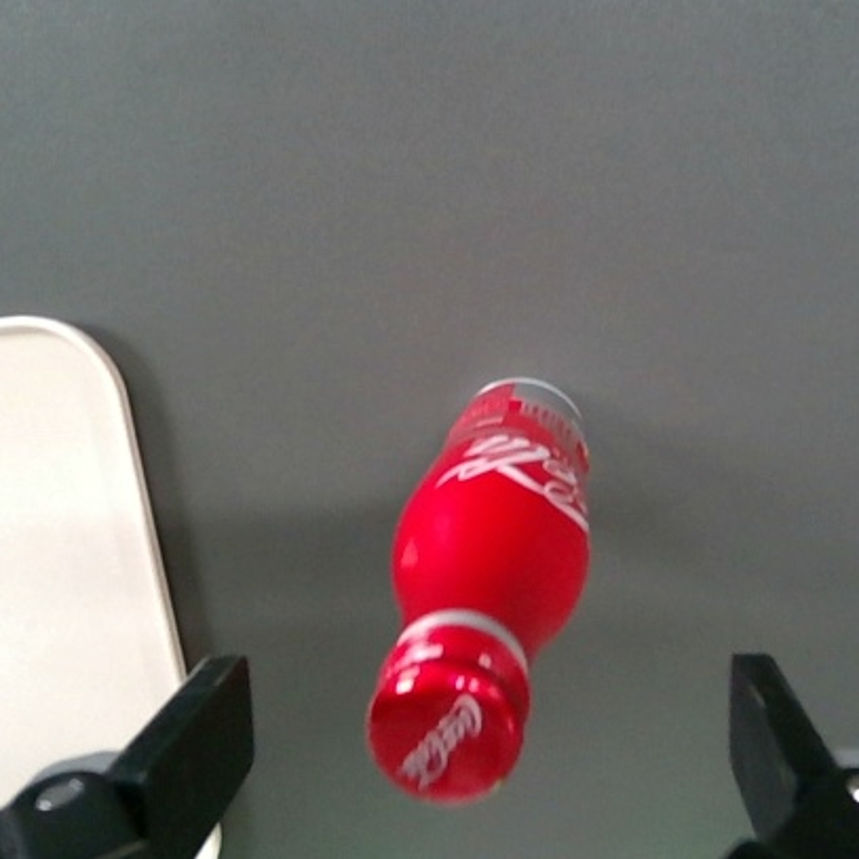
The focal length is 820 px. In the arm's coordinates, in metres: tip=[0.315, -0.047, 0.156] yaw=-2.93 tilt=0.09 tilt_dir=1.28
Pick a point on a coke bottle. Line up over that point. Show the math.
Coke bottle: at (492, 530)
Going straight down, the gripper lands at: (482, 668)
Offset right in the picture ~ -0.001 m
Offset up in the picture ~ 0.015 m
Picture right, in the arm's axes = (cos(yaw), sin(yaw)) = (cos(-2.93), sin(-2.93)) = (-0.978, -0.210)
Picture up, in the arm's axes = (-sin(yaw), cos(yaw)) = (0.210, -0.978)
Move = offset right * picture right + offset up * picture up = -0.001 * (-0.978, -0.210) + 0.015 * (0.210, -0.978) = (0.004, -0.014) m
Goal = tip + move = (0.315, -0.047) + (0.004, -0.014) = (0.319, -0.061) m
Distance to move = sqrt(0.004**2 + (-0.014)**2) = 0.015 m
Lined up already (within 0.02 m)? 0.015 < 0.02, so yes
